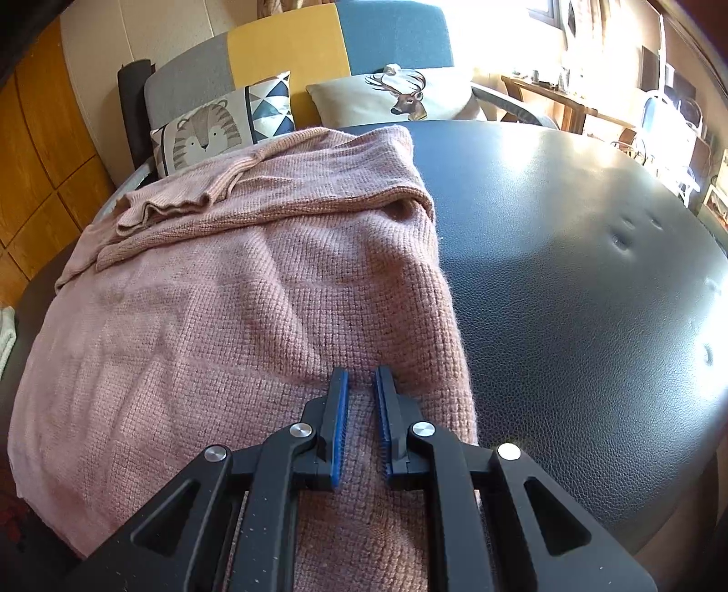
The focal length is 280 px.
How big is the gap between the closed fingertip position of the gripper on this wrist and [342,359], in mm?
24

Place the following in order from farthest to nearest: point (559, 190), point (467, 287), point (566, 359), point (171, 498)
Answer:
point (559, 190)
point (467, 287)
point (566, 359)
point (171, 498)

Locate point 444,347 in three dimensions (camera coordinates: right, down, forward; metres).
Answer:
(0.032, 0.017, 0.101)

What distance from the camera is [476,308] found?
0.142 m

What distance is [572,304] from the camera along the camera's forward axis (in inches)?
5.24

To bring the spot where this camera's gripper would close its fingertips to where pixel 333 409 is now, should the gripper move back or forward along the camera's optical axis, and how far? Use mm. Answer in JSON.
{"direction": "back", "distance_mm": 47}

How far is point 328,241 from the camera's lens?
155mm

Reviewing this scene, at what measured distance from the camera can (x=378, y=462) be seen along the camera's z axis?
3.27 inches

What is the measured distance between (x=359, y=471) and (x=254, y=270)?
0.112 m

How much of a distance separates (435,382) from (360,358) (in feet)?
0.106

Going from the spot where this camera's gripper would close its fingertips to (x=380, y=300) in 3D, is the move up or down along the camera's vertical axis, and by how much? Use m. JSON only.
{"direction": "up", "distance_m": 0.037}

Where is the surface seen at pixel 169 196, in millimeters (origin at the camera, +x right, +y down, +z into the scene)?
(-177, -99, 201)

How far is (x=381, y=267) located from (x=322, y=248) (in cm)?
3.9

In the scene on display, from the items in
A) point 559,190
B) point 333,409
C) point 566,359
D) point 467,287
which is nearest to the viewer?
point 333,409

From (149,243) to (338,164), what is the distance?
0.566 ft

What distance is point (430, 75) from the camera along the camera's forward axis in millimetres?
569

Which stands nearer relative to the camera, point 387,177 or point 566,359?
point 566,359

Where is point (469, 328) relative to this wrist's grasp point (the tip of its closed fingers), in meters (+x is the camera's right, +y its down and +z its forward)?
(0.056, -0.024, 0.007)

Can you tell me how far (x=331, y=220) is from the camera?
0.168m

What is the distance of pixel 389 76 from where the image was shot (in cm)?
57.0

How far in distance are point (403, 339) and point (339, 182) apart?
0.130 meters

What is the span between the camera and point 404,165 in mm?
190

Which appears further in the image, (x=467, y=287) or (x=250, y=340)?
(x=467, y=287)

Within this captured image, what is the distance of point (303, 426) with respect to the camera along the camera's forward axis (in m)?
0.074

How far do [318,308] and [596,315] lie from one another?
0.165 meters

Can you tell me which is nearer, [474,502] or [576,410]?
[474,502]

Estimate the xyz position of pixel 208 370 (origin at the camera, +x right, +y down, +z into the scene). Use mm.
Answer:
(-70, 31, 112)
